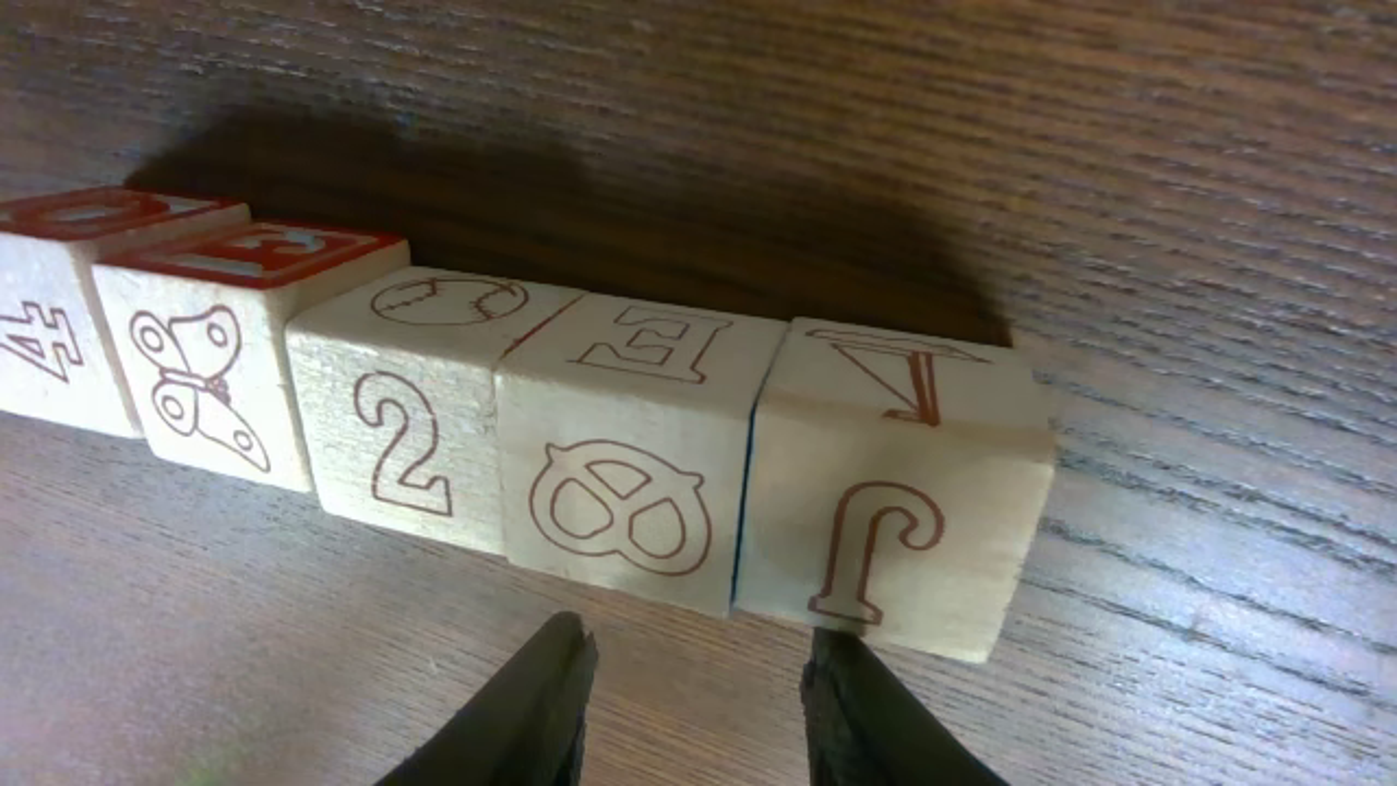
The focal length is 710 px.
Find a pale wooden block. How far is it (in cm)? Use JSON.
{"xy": [900, 481], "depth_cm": 7.4}
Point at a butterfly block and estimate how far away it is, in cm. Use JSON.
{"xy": [206, 293], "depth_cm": 8.9}
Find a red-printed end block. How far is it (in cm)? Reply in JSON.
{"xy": [258, 254], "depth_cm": 10.0}
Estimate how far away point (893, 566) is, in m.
0.078
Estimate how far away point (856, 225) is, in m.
0.094
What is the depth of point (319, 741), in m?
0.185
